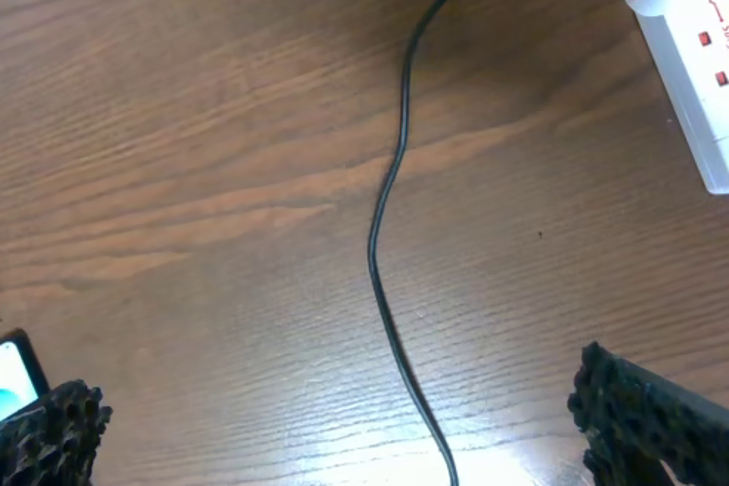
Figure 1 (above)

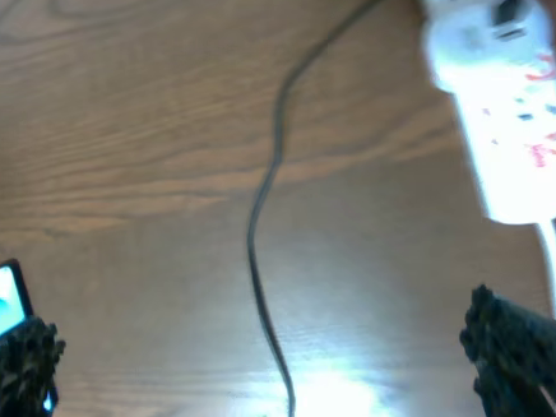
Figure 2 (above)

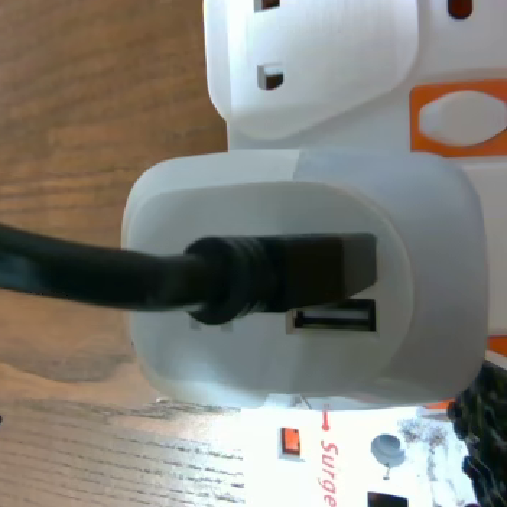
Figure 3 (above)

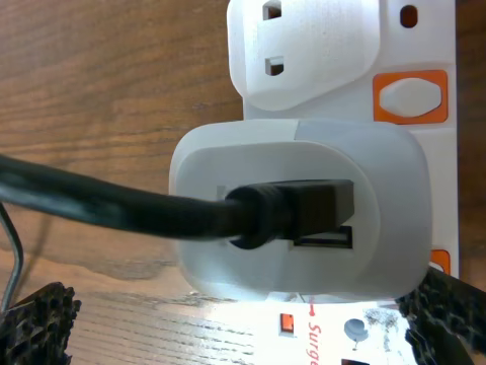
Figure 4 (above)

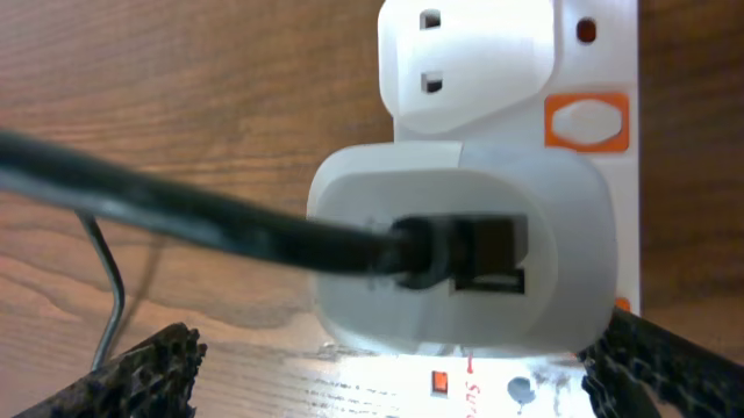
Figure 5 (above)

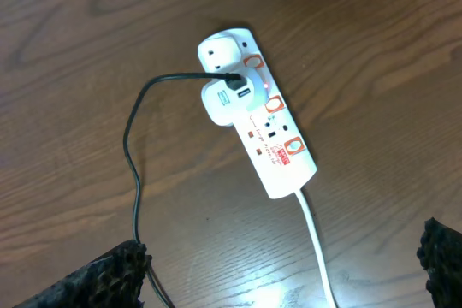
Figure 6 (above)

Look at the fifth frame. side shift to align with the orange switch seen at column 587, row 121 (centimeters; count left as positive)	-5.7
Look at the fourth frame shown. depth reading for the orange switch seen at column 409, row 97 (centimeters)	9.6
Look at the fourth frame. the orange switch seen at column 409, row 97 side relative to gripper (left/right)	right
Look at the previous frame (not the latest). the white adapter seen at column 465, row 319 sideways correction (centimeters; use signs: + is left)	-2.0
